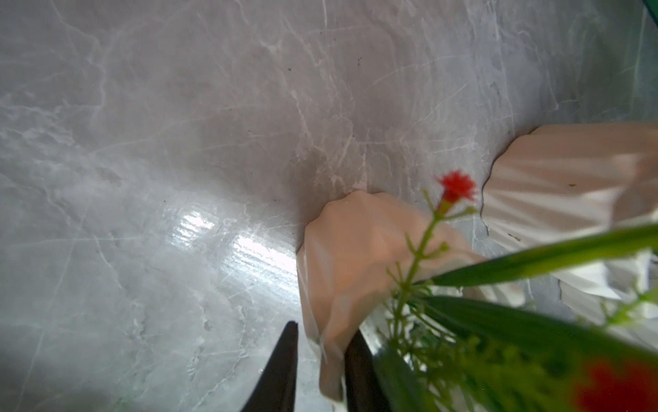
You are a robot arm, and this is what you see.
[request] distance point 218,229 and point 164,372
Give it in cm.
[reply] That's roughly 10.6 cm.
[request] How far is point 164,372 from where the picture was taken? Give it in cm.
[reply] The depth is 15.9 cm.
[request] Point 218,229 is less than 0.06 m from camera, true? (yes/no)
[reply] no
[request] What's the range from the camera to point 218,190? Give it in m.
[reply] Roughly 0.136 m.
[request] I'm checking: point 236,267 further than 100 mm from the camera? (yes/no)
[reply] yes
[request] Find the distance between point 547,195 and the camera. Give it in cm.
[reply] Its depth is about 12.6 cm.
